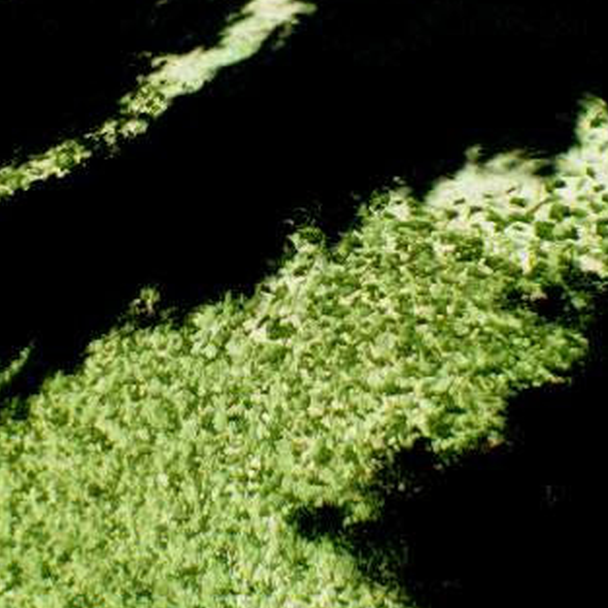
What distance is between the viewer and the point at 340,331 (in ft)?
13.0

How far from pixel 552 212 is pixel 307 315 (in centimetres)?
169

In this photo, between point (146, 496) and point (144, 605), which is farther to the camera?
point (146, 496)

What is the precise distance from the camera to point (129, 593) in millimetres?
3507

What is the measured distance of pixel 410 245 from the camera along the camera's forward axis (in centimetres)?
435

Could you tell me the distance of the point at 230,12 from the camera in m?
6.76

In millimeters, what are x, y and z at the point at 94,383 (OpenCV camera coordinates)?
(-1458, 531, 4312)

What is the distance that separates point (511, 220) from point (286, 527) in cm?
234

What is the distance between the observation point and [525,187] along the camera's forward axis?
177 inches

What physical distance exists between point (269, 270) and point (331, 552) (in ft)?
6.08

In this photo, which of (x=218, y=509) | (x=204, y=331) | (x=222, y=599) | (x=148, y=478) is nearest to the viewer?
(x=222, y=599)

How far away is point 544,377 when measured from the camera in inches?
141

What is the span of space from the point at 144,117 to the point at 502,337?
4.29 m

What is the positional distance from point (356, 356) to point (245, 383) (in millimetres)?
709

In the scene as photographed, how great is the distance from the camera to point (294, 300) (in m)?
4.26

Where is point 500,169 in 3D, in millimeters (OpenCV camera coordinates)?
(1411, -1001, 4624)

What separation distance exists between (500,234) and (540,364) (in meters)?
1.01

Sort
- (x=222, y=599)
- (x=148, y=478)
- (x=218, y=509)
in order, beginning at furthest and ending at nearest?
(x=148, y=478) → (x=218, y=509) → (x=222, y=599)

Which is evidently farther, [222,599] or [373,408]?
[373,408]

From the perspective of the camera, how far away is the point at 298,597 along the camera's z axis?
11.0 feet

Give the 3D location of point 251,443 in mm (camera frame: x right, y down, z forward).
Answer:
(-326, 783, 3822)

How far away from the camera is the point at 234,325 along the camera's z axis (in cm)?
427

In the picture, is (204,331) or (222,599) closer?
(222,599)
